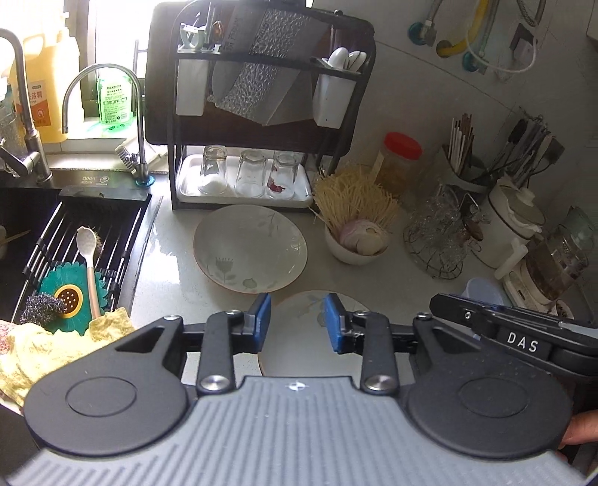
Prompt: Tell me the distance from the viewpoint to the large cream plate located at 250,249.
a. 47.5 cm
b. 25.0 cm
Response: a. 47.5 cm

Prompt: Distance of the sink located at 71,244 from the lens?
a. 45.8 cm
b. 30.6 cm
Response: a. 45.8 cm

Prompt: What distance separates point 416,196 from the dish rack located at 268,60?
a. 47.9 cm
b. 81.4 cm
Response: a. 47.9 cm

